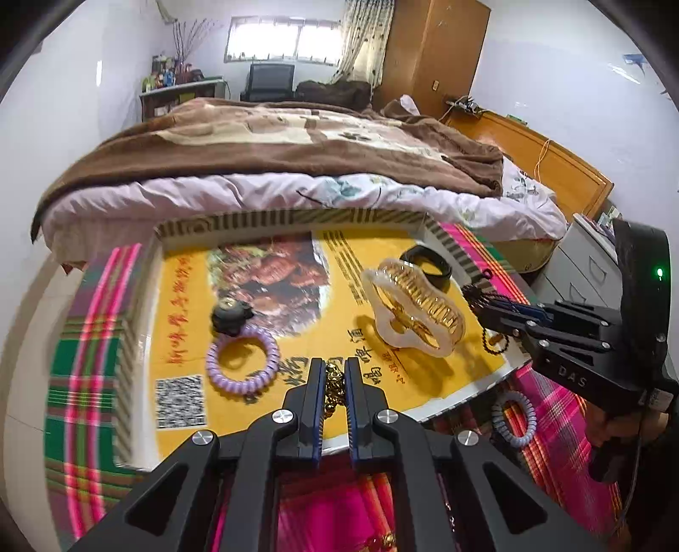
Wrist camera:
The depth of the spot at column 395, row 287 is 0.18 metres.
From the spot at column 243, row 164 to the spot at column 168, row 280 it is 0.42 metres.
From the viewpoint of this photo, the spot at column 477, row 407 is 0.18 metres away.
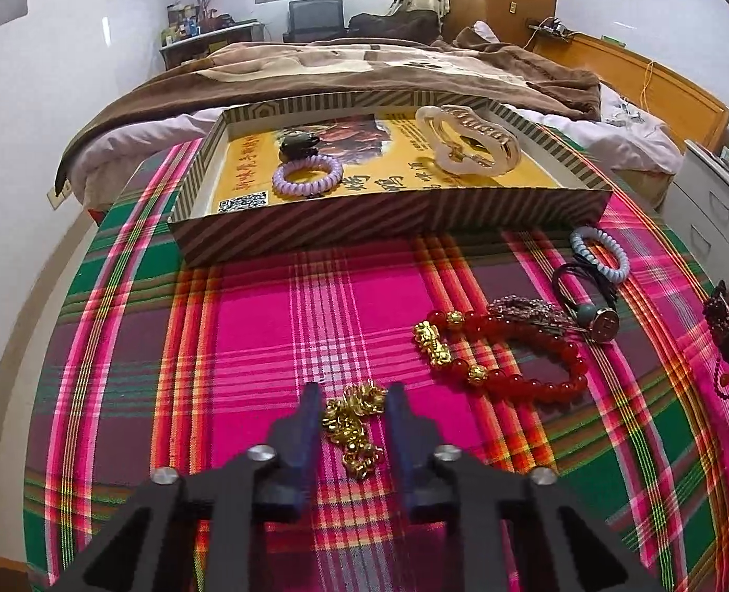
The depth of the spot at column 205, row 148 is 0.23 metres.
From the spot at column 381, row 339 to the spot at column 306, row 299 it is 0.04 metres.
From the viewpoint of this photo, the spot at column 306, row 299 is 0.16 metres away.
